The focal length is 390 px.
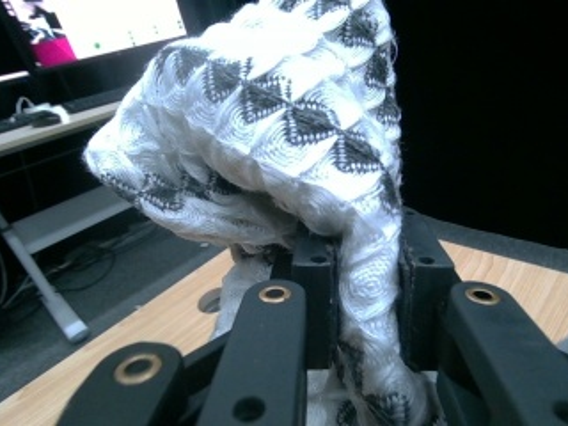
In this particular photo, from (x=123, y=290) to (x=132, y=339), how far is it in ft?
4.458

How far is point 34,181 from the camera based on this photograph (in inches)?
63.69

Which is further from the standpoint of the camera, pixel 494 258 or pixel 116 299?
pixel 116 299

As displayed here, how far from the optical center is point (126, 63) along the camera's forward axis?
1.641m

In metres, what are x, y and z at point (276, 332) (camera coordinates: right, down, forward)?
(-0.001, 0.019, 0.061)

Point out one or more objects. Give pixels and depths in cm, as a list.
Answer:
- cloth (297,134): 7.9 cm

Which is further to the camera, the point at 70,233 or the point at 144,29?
the point at 70,233

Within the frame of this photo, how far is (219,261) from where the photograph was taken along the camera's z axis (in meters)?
0.597

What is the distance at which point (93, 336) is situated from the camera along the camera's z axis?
150.7 cm

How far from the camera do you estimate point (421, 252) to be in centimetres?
7.9

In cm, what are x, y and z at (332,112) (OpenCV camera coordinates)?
(1.0, -2.1, 8.1)

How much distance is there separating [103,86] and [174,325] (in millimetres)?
1459

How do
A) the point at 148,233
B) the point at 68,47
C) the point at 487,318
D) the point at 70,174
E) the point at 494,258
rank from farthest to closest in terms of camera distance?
the point at 148,233
the point at 70,174
the point at 68,47
the point at 494,258
the point at 487,318

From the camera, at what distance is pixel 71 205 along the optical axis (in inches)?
67.09

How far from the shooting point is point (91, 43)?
1.515 m

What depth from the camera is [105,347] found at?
0.487 meters

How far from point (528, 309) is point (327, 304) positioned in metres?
0.409

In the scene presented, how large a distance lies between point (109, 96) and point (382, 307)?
63.91 inches
